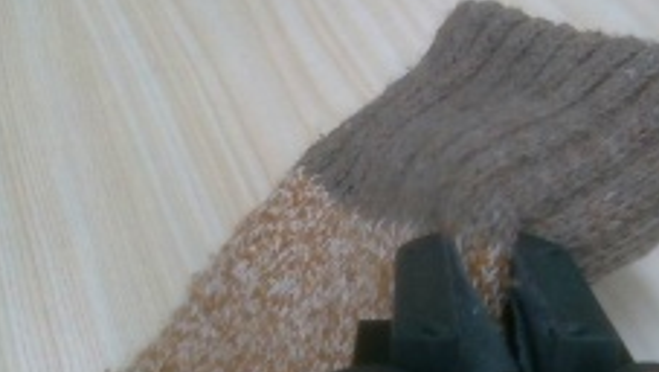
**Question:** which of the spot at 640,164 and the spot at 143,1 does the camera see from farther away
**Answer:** the spot at 143,1

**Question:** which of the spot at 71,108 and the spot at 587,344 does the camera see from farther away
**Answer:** the spot at 71,108

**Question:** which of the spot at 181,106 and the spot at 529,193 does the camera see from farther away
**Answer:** the spot at 181,106

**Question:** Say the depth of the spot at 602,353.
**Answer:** 6.8 centimeters

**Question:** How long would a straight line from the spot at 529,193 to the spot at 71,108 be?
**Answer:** 19.3 centimeters

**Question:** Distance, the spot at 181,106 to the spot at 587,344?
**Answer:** 18.8 centimeters

